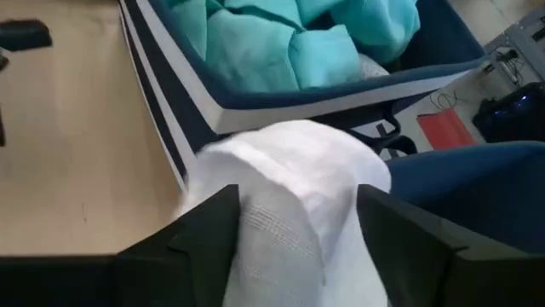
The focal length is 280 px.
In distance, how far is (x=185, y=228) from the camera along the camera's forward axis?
68 mm

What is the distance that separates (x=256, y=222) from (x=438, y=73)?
0.623 feet

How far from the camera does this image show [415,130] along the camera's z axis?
2236 mm

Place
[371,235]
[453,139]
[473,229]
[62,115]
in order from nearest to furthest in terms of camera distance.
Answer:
[371,235]
[473,229]
[62,115]
[453,139]

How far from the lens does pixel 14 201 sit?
0.909 feet

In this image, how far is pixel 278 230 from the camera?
0.320 feet

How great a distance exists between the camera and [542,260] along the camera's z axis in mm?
41

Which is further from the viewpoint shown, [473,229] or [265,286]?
[473,229]

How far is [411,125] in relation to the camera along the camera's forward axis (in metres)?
2.235

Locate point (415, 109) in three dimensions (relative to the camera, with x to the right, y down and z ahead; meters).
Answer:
(1.235, -0.383, 2.341)

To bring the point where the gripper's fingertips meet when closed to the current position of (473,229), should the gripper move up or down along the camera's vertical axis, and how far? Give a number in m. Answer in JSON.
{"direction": "down", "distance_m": 0.052}

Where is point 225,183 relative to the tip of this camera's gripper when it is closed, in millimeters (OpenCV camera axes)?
(-29, -7, 0)

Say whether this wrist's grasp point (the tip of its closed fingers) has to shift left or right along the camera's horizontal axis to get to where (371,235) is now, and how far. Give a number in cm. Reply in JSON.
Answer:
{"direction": "right", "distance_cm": 2.3}

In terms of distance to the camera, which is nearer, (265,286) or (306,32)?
(265,286)

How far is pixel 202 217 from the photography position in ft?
0.245

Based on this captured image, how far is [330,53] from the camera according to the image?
0.525 ft

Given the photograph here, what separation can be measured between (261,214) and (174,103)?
0.438 feet

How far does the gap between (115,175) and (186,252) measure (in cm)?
31.3

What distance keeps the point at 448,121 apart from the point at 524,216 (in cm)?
259.9

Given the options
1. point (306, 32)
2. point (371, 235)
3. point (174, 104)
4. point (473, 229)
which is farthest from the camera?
point (473, 229)

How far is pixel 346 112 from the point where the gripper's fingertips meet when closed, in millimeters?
97

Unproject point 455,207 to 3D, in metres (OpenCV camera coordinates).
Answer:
(0.180, 0.052, 0.267)

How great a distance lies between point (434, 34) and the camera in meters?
0.267

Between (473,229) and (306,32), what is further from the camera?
(473,229)

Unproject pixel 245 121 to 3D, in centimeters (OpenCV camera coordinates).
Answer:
(-1.3, -1.6, 13.6)

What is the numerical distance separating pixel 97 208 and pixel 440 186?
13.54 inches

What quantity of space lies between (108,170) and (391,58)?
32.4 centimetres
